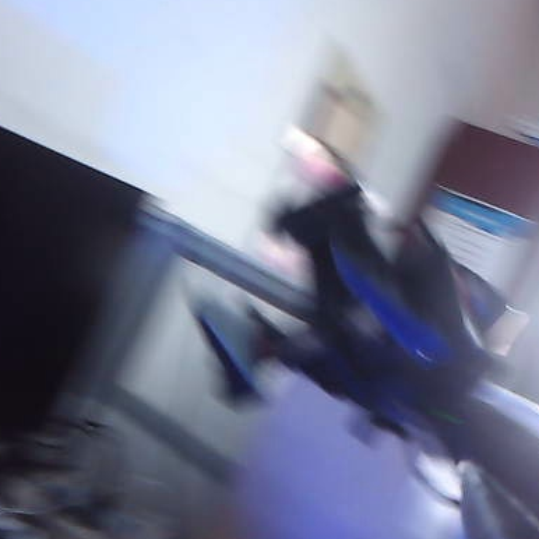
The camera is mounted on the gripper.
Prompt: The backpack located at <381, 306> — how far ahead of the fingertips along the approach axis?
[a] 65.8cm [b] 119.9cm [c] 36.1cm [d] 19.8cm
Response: d

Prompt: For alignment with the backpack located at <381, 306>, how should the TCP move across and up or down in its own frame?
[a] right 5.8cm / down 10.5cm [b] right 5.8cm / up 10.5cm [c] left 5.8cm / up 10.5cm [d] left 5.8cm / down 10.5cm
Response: a

